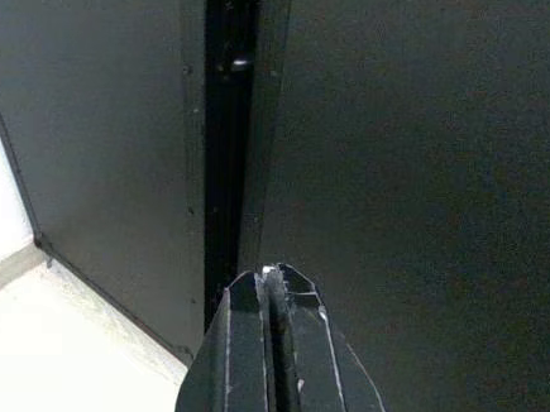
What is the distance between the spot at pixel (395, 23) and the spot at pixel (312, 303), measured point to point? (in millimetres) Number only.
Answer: 320
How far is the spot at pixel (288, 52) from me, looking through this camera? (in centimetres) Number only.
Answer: 43.7
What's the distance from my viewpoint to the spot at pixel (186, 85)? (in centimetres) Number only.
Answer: 48.7
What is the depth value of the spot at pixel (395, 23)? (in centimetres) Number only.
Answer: 36.5
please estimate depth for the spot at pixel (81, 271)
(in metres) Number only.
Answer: 0.967
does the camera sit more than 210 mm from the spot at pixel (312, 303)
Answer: No.
